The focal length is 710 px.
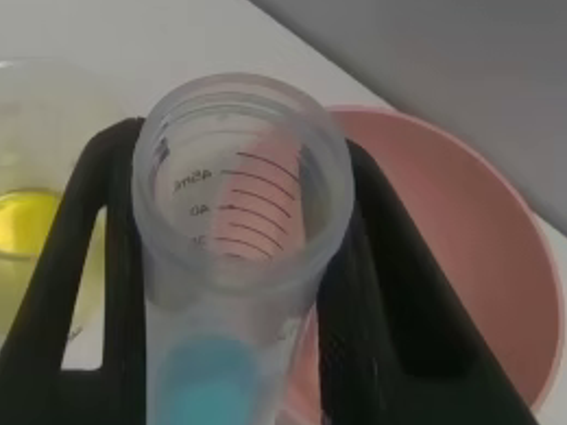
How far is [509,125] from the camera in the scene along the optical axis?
1.292 feet

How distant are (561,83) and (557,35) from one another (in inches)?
1.04

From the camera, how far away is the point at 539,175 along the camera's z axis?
40.7 centimetres

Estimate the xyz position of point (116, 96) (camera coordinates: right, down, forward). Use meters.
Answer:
(-0.090, -0.062, 0.370)

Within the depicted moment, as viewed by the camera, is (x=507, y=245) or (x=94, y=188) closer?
(x=94, y=188)

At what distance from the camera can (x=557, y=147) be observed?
0.389 m

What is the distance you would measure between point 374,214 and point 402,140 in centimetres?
23.7

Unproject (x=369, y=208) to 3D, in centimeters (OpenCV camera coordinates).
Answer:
(1.2, -0.1, 10.8)

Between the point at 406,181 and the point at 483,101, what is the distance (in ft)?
0.253

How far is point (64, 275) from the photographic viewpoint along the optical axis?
0.093 metres

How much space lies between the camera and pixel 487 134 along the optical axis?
405 millimetres

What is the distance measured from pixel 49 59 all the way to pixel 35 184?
76 mm

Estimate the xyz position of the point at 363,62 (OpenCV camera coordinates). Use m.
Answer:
(0.044, -0.086, 0.416)

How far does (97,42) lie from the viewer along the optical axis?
1.254 ft

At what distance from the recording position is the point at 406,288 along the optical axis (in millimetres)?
95

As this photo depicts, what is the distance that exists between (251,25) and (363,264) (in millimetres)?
343

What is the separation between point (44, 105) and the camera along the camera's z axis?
353 mm

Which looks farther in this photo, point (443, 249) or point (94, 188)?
point (443, 249)

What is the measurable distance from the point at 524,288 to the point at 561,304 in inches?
0.69

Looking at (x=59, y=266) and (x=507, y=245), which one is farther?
(x=507, y=245)

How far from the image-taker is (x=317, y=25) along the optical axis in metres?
0.414
